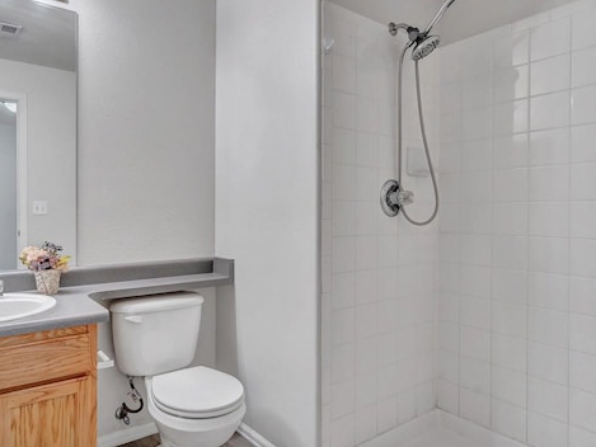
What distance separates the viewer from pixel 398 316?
2.19 m

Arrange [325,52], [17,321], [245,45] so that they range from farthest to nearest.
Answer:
1. [245,45]
2. [325,52]
3. [17,321]

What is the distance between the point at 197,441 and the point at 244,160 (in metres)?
1.29

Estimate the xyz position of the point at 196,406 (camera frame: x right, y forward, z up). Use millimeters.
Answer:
(-385, 1601, -691)

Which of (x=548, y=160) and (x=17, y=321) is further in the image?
(x=548, y=160)

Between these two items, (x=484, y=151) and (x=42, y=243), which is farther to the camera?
(x=484, y=151)

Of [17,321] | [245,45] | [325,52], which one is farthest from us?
[245,45]

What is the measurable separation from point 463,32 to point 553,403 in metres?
1.80

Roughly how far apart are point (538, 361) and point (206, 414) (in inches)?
57.3

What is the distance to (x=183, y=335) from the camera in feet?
6.62

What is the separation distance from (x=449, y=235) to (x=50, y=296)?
1.95m

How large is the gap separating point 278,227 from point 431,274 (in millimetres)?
924

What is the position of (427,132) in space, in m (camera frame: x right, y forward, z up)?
(0.68, 2.33, 0.48)

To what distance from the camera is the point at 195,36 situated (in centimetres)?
228

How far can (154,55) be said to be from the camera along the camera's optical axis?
214 centimetres

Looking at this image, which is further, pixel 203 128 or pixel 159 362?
pixel 203 128

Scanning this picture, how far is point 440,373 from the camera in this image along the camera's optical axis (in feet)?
7.86

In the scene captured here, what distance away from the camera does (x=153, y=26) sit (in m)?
2.13

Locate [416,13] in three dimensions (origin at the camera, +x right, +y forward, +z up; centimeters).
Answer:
(61, 227, 109)

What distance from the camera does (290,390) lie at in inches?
76.3

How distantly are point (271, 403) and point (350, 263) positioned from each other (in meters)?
0.76

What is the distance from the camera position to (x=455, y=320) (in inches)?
91.7

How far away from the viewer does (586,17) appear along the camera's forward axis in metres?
1.84
